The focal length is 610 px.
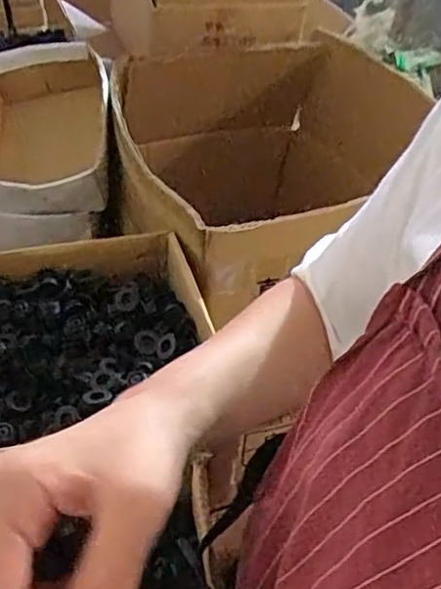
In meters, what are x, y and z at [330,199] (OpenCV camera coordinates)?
(0.201, -0.171, 1.188)

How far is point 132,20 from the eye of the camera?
112.1 cm

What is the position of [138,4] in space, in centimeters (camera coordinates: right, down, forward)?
(-14.3, -48.5, 110.9)

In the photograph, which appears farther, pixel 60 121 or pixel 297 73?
pixel 297 73

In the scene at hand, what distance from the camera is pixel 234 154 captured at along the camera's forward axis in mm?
1071

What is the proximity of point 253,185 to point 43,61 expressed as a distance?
0.428m

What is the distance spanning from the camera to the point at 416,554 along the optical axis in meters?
0.179

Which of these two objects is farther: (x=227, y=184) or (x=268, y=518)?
(x=227, y=184)

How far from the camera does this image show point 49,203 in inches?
29.15

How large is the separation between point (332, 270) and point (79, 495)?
0.221 m

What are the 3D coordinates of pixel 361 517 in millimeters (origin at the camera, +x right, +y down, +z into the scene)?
(46, 73, 194)

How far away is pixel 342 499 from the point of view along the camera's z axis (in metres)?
0.204

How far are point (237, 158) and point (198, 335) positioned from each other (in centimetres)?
59.2

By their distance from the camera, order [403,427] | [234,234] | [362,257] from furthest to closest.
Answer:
[234,234]
[362,257]
[403,427]

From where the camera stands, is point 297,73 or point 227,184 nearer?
point 297,73

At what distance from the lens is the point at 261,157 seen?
1.094 m

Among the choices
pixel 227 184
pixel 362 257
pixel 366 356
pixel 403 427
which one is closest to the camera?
pixel 403 427

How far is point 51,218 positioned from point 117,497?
590mm

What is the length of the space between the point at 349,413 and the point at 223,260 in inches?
14.99

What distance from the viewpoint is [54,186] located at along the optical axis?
71.9 cm

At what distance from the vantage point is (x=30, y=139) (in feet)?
2.894

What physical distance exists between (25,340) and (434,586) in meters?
0.459

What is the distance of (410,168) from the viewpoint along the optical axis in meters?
0.307
